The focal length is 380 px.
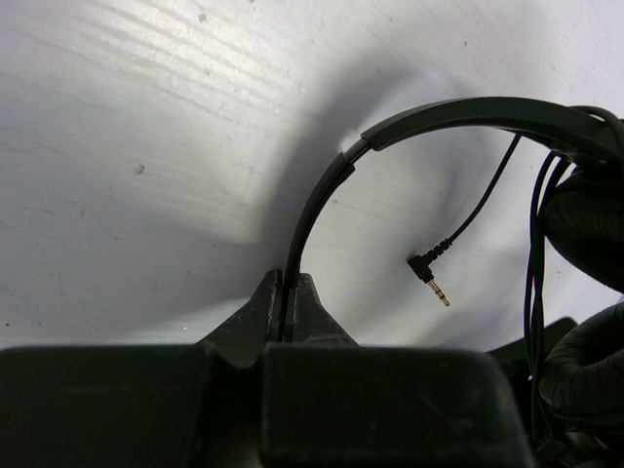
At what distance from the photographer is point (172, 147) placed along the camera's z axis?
107 mm

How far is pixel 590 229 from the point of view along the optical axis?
13.1cm

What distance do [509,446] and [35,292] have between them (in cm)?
12.0

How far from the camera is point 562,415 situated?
0.161 meters

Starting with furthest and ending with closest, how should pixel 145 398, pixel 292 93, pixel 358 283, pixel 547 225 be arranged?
pixel 358 283 > pixel 547 225 > pixel 292 93 > pixel 145 398

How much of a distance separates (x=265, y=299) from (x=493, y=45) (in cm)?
13.9

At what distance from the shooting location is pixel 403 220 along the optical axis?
179mm

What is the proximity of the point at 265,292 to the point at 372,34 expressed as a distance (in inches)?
3.55

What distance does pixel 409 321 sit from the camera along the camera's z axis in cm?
22.8

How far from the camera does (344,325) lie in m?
0.194

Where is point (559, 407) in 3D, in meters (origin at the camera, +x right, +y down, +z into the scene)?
(0.109, 0.072, 0.161)

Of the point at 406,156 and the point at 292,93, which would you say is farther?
the point at 406,156

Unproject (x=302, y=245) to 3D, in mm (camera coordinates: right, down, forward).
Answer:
(-1, 3, 133)

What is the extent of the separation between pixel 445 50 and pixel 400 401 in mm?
147

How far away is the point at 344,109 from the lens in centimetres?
13.2

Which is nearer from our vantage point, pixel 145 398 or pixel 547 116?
pixel 145 398

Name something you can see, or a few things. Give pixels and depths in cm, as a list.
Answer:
- headband [327, 190]: 12.5 cm

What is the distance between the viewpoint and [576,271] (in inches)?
13.96
